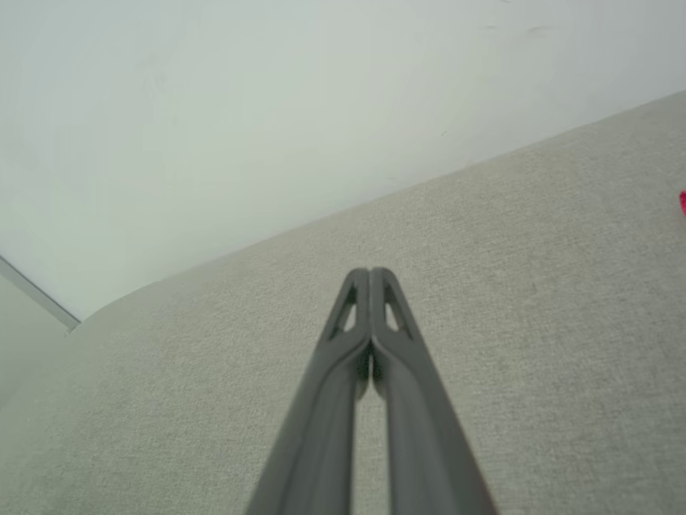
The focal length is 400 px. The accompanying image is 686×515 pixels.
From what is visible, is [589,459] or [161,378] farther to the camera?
[161,378]

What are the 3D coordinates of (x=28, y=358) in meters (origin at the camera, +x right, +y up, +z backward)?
(-0.802, -0.256, -1.033)

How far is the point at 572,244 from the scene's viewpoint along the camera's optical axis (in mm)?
272

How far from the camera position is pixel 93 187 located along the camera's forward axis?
0.828 metres

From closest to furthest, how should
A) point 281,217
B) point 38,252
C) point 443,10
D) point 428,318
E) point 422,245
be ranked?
point 428,318 → point 422,245 → point 443,10 → point 281,217 → point 38,252

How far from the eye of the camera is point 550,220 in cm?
30.2

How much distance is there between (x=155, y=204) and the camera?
0.827 metres

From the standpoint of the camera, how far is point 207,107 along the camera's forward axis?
676mm

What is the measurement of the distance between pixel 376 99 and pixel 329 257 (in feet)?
1.042

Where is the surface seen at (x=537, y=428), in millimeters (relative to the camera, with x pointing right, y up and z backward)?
(100, -88, -197)

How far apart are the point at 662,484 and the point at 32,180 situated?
1.071 meters

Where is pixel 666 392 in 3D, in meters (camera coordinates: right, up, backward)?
(0.157, -0.065, -0.179)

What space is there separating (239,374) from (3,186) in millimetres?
865

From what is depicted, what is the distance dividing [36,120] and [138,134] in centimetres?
20.4

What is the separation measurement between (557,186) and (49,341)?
1.259 meters

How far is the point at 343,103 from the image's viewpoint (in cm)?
63.1

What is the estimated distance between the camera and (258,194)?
0.764 metres

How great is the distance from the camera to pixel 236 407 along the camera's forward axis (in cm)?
31.8

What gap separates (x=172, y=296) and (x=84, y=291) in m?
0.653

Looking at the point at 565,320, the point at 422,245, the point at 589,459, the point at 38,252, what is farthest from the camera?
the point at 38,252

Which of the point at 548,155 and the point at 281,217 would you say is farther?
the point at 281,217

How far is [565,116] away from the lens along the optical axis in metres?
0.579
